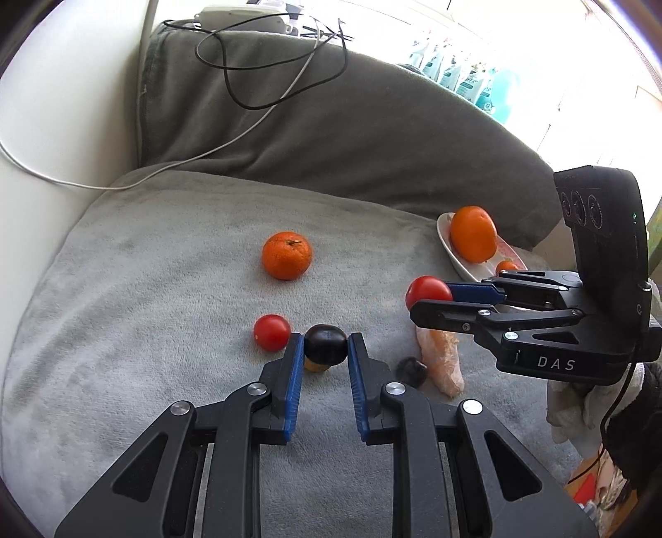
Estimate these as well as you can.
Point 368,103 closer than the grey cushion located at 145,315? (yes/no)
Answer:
no
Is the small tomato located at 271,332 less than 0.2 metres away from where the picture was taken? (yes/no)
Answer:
yes
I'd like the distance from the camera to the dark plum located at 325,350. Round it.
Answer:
about 0.12 metres
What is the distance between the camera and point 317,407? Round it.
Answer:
about 0.15 metres
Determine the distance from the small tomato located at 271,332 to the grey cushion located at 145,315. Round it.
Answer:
about 0.10 metres
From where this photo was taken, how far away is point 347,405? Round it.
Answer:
about 0.15 metres
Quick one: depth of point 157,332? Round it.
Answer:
about 0.14 metres
